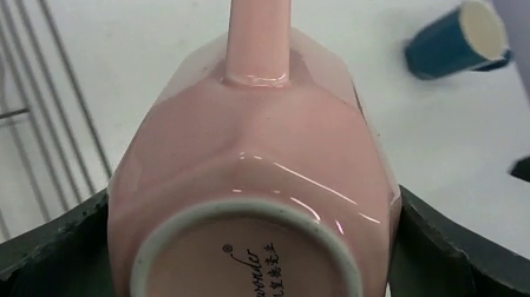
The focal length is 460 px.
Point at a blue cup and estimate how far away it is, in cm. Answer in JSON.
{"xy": [465, 40], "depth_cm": 55.2}
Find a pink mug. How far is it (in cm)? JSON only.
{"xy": [255, 202], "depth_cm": 8.6}
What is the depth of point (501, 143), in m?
0.717
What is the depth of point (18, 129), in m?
0.390
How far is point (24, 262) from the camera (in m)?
0.082
